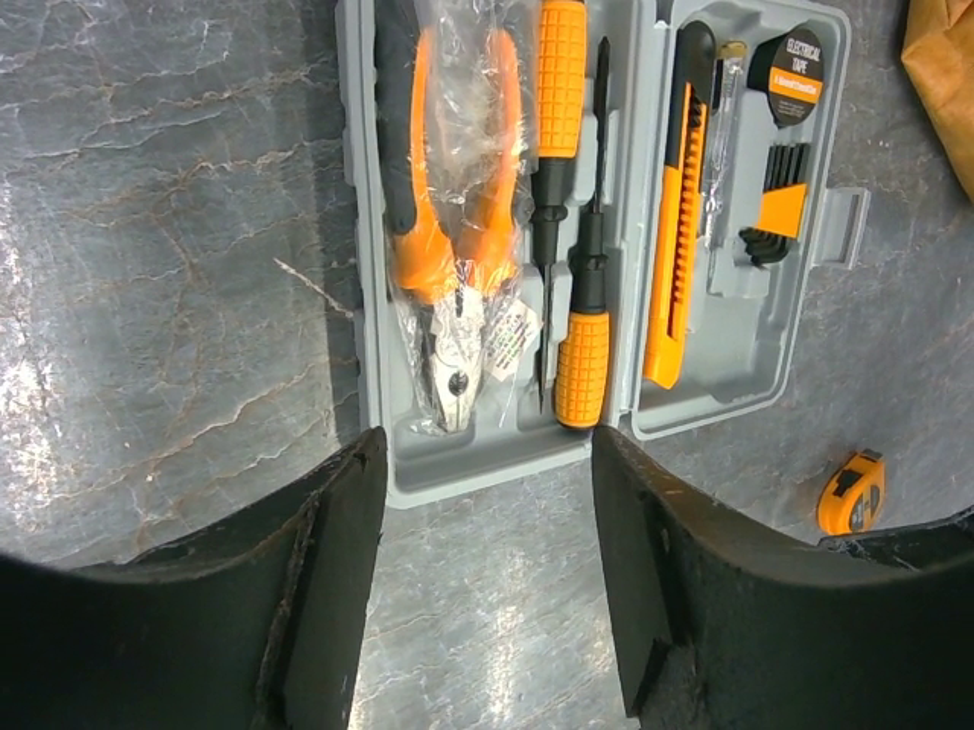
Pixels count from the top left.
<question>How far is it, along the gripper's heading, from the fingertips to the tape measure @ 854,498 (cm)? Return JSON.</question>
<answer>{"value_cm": 13.0}</answer>
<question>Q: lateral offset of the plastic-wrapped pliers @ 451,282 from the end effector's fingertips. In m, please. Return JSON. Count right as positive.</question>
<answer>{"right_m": -0.014}</answer>
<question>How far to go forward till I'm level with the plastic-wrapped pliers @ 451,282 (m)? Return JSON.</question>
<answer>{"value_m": 0.080}</answer>
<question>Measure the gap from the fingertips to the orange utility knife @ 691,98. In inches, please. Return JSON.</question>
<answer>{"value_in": 7.3}</answer>
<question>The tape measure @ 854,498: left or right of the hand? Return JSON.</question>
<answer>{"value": "right"}</answer>
